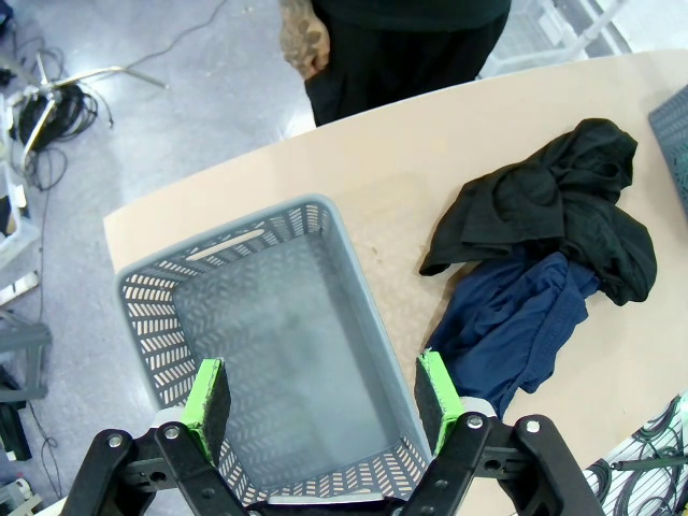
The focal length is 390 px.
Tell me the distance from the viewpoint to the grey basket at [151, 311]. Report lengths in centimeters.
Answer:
37.3 centimeters
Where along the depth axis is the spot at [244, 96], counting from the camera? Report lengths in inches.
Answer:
54.2 inches
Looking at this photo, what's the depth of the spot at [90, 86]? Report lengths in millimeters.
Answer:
1361 millimeters
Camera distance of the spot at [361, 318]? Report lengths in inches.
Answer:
16.5 inches
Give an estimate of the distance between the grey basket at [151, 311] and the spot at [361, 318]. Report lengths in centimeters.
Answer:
22.7 centimeters
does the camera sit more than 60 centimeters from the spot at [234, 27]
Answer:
yes
